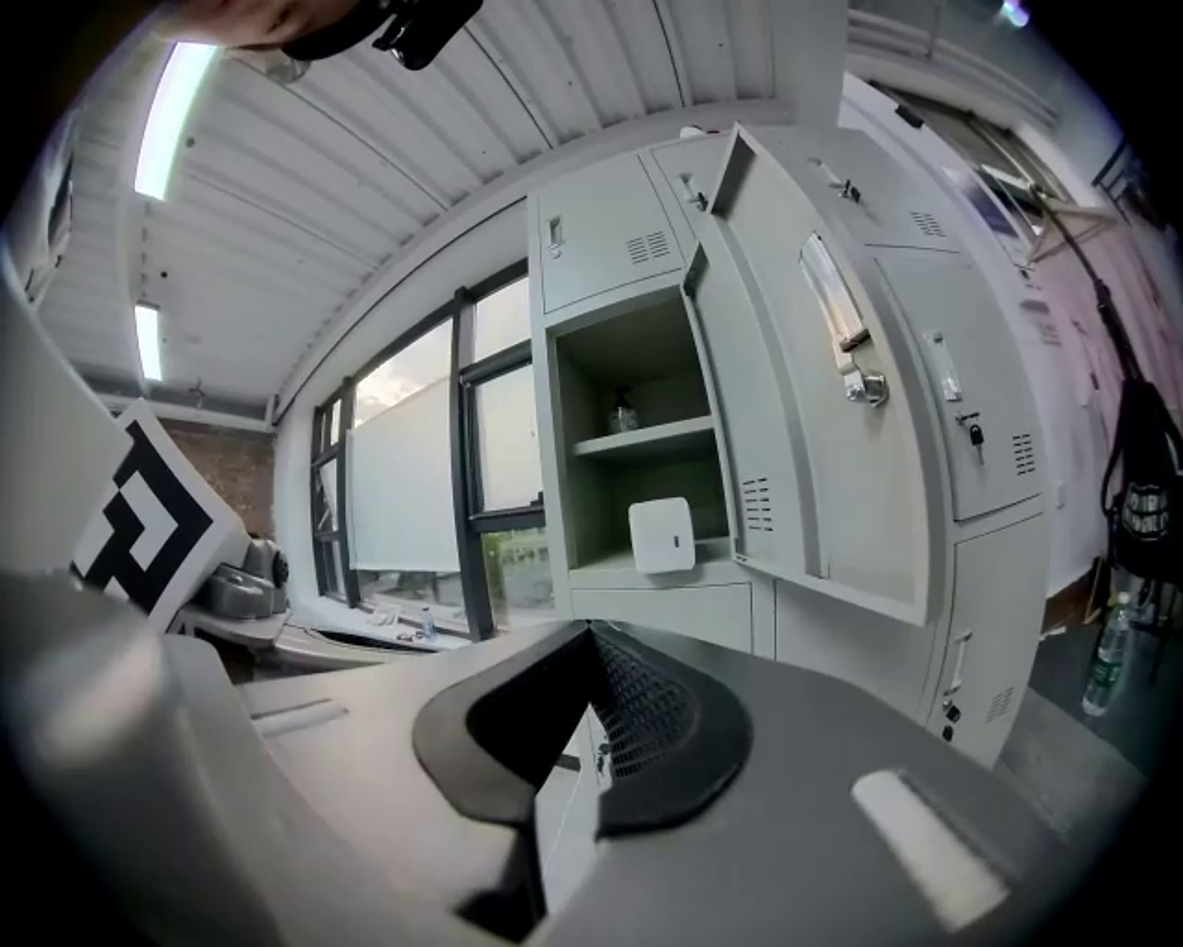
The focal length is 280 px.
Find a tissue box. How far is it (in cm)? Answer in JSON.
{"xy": [664, 533], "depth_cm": 33.8}
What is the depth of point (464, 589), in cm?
134.1
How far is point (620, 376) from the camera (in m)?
0.689
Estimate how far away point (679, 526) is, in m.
0.332
